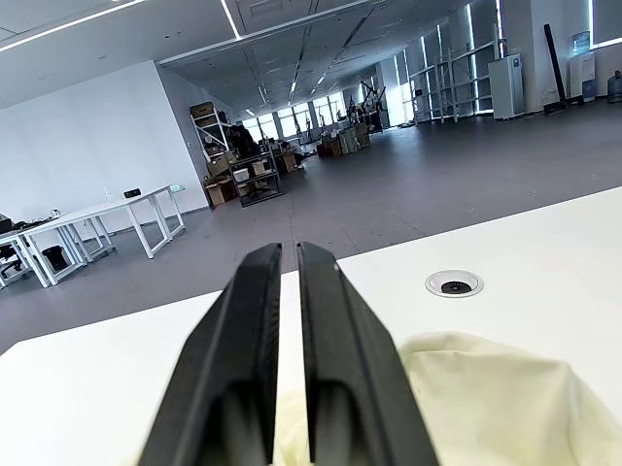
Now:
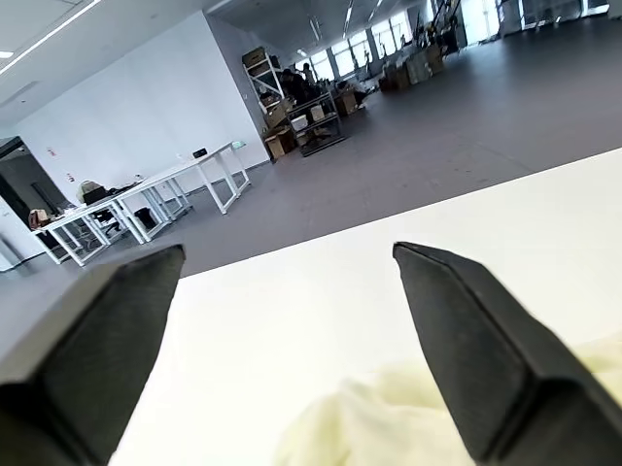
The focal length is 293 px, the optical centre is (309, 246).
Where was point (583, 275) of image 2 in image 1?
[392, 329]
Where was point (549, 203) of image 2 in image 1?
[392, 273]
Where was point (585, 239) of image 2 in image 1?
[402, 302]
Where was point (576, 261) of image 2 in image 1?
[392, 319]
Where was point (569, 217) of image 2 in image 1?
[399, 285]
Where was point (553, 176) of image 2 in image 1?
[402, 251]
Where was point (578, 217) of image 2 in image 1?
[404, 286]
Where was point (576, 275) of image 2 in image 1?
[388, 329]
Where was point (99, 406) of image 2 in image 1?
on the gripper
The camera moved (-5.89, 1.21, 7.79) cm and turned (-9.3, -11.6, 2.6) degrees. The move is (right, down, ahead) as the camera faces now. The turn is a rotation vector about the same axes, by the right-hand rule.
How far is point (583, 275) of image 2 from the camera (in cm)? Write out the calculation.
In image 1: (392, 329)
Lens distortion: small
Corrected for the turn = (392, 329) rotated by (9.3, 11.6, -2.6) degrees = (460, 279)
Shift in x = 460 - 583 = -123 px
Pixels from centre = 460 - 309 = 151 px
Depth = (focal length * move right - pixels from centre * move ahead) / shift = (293 * (-5.89) - 151 * 7.79) / (-123) = (-1725.77 - 1176.29) / (-123) = -2902.06 / (-123) = 23.6 cm
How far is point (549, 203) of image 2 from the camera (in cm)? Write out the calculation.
In image 1: (392, 273)
Lens distortion: small
Corrected for the turn = (392, 273) rotated by (9.3, 11.6, -2.6) degrees = (461, 220)
Shift in x = 461 - 549 = -88 px
Pixels from centre = 461 - 309 = 152 px
Depth = (focal length * move right - pixels from centre * move ahead) / shift = (293 * (-5.89) - 152 * 7.79) / (-88) = (-1725.77 - 1184.08) / (-88) = -2909.85 / (-88) = 33.1 cm
